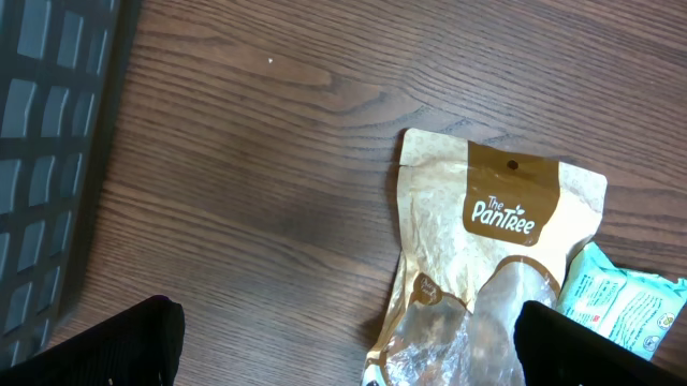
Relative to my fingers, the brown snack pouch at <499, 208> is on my right.
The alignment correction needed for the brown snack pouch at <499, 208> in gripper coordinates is 10.1 centimeters right and 3.6 centimeters down.
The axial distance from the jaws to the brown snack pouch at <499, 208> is 13.0 centimeters.
